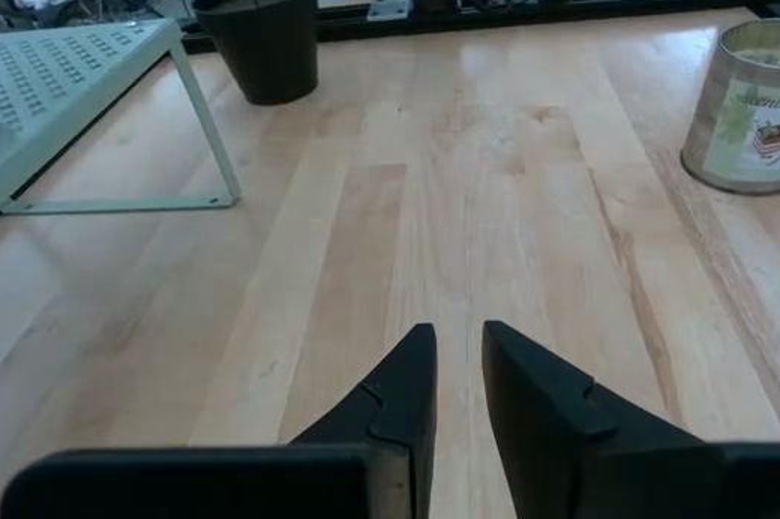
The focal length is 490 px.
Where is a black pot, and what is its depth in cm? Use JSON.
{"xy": [263, 36], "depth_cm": 45.4}
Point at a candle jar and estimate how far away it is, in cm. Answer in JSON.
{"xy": [767, 144], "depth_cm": 30.1}
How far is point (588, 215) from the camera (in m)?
0.332
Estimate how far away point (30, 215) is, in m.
0.410
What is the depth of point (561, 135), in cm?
40.7
